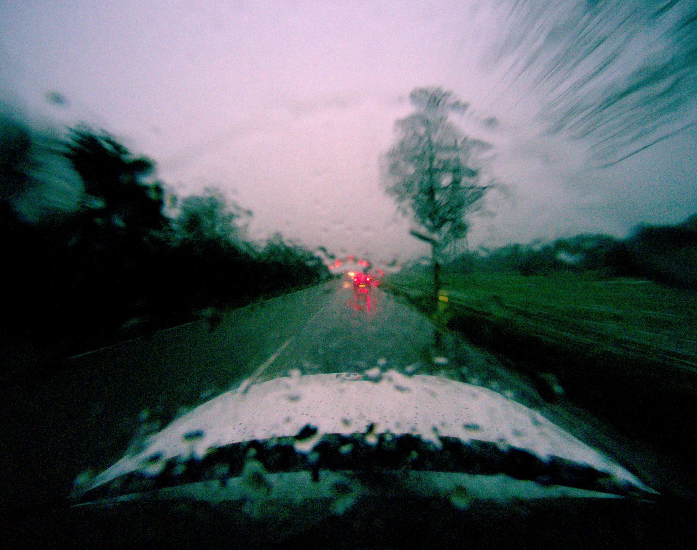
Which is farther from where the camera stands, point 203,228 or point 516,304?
point 516,304

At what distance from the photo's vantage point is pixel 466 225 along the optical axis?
15031mm

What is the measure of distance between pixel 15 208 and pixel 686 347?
77.8 ft

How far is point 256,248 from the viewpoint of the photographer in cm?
3060

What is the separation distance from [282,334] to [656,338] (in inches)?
603

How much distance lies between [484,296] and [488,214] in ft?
53.6

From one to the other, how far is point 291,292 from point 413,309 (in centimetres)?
1363

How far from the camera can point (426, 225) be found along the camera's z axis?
17.3 metres

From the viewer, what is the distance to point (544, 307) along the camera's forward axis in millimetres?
20627

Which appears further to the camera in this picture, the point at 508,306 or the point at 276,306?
the point at 508,306

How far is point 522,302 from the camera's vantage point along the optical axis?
2390cm

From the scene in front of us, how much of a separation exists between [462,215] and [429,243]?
8.48 feet

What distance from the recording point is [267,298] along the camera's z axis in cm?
1693

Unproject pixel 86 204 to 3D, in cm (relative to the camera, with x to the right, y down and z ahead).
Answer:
(-1143, -305, 1171)

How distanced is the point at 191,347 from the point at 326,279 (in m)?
54.8

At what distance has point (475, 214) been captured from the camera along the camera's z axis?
59.0 ft

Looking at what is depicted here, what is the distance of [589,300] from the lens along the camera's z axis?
24104 millimetres

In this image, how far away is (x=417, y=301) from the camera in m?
13.8

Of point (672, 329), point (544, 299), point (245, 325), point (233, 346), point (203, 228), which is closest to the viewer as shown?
point (233, 346)

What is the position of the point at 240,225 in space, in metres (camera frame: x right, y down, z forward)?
(-12.06, -5.44, 29.68)

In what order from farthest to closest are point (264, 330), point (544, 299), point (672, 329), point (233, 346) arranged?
point (544, 299), point (672, 329), point (264, 330), point (233, 346)

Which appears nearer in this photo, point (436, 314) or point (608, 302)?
point (436, 314)

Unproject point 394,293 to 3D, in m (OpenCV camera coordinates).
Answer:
(3.51, 1.42, 20.20)
